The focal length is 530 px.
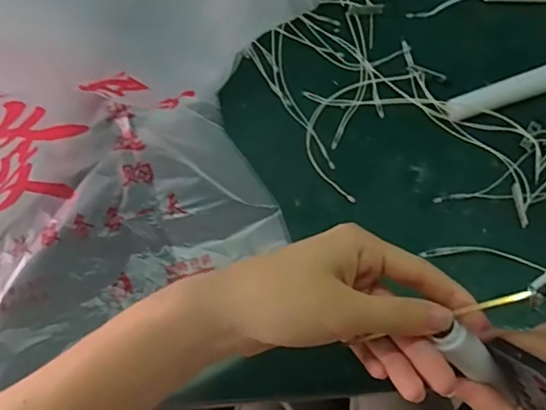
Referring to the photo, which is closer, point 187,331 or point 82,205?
point 187,331

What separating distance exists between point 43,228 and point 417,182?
25.9 centimetres

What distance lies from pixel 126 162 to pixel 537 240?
0.286 m

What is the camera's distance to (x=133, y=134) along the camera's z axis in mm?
373

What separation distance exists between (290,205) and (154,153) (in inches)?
4.02

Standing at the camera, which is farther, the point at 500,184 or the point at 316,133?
the point at 316,133

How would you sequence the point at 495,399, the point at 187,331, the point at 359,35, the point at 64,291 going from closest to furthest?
the point at 187,331, the point at 495,399, the point at 64,291, the point at 359,35

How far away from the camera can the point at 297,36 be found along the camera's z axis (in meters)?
0.458

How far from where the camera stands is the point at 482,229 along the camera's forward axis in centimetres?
36.3

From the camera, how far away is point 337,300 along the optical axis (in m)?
0.244

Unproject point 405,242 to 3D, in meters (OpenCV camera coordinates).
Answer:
(0.092, 0.026, 0.364)

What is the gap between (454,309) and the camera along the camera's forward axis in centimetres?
25.5

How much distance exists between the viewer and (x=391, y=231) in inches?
14.52

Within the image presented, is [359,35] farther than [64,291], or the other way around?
[359,35]

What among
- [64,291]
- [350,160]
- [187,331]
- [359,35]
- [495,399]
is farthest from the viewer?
[359,35]

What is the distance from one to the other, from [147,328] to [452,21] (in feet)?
1.202

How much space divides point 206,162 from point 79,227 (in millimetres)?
96

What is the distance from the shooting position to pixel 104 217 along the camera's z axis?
36.8cm

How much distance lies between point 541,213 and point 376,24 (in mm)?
215

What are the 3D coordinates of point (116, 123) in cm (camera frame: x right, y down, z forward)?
(-10.6, -5.5, 37.4)

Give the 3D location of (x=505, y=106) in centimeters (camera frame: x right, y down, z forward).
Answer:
(18.0, -7.7, 40.3)

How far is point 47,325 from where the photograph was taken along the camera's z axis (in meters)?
0.354

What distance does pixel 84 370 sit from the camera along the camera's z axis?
0.253m
